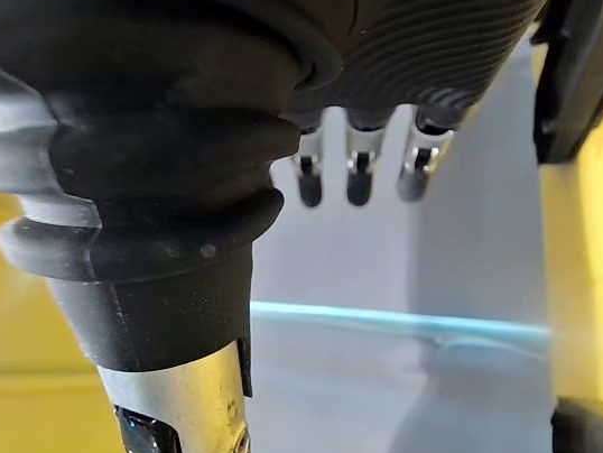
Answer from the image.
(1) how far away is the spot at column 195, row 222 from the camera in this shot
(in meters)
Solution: The spot at column 195, row 222 sits about 0.061 m away.
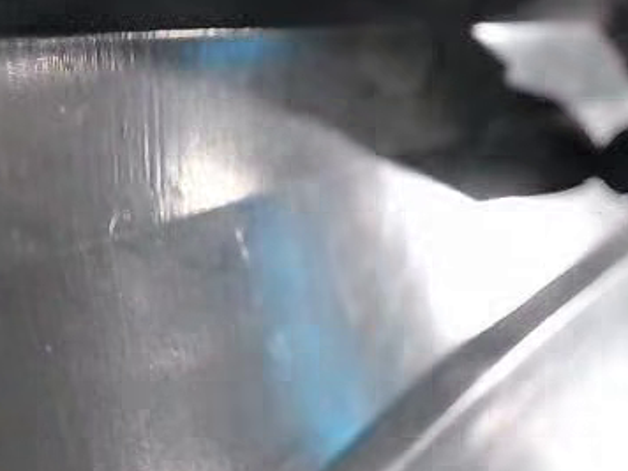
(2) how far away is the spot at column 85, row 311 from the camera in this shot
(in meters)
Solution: The spot at column 85, row 311 sits about 0.071 m away.
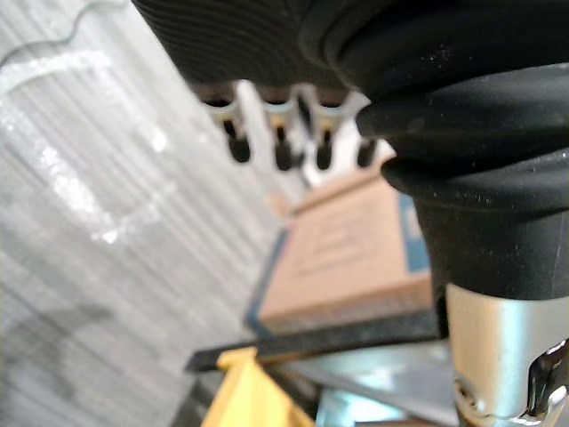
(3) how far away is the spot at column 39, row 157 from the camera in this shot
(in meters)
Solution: The spot at column 39, row 157 sits about 0.551 m away.
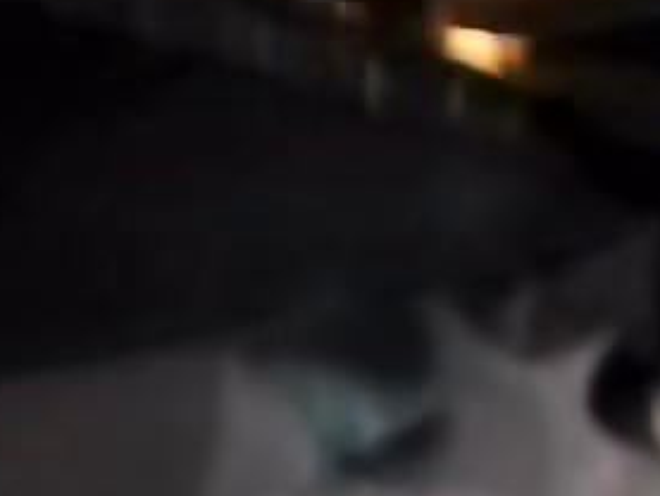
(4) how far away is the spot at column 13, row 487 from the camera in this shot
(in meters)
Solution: The spot at column 13, row 487 sits about 0.076 m away.
